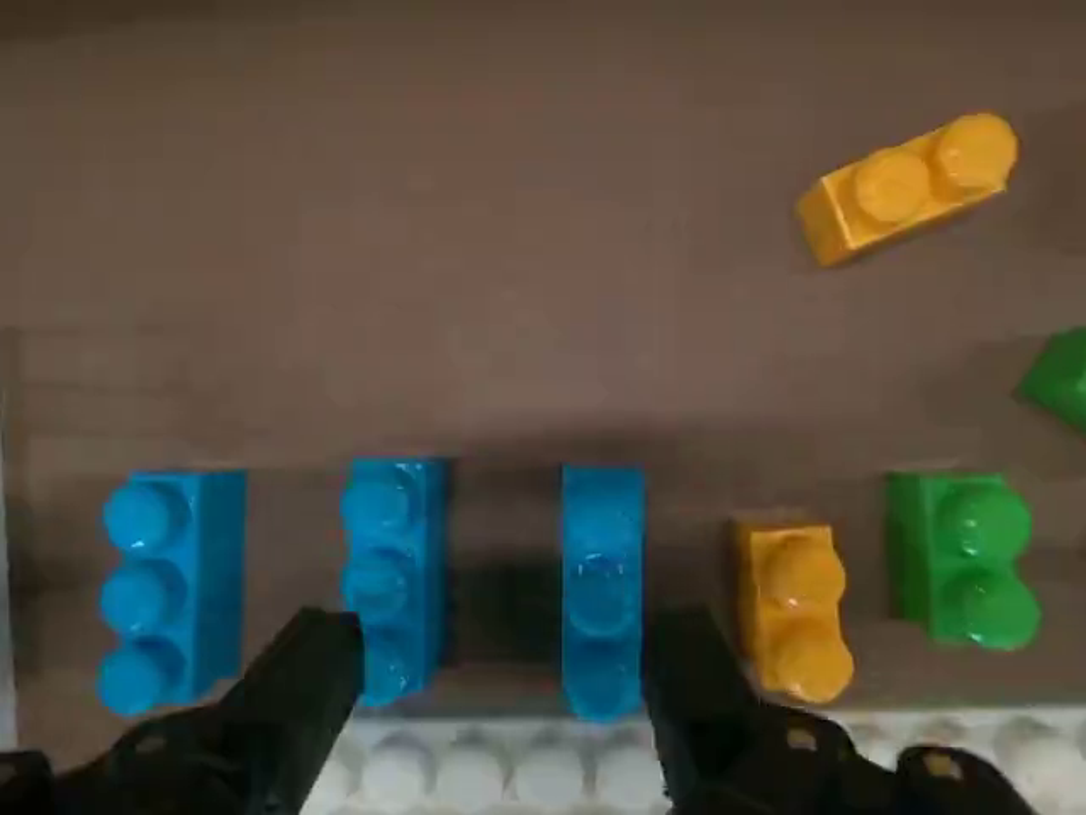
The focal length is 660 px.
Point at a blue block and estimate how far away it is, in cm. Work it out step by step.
Position in the image: (172, 601)
Edge pixels: (102, 590), (243, 595)
Apparent size = √((243 - 102)² + (595 - 590)²) = 141 px
Actual size ≈ 5.9 cm
Distance from the camera = focal length × actual size / apparent size = 660 × 5.9 / 141 = 27.6 cm
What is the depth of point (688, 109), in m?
0.291
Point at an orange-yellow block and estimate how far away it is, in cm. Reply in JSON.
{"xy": [910, 185], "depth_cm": 23.3}
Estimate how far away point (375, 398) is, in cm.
29.9
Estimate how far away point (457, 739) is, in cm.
26.8
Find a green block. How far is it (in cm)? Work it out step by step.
Position in the image: (956, 527)
Edge pixels: (960, 476), (965, 641)
Apparent size = √((965 - 960)² + (641 - 476)²) = 165 px
Actual size ≈ 6.1 cm
Distance from the camera = focal length × actual size / apparent size = 660 × 6.1 / 165 = 24.4 cm
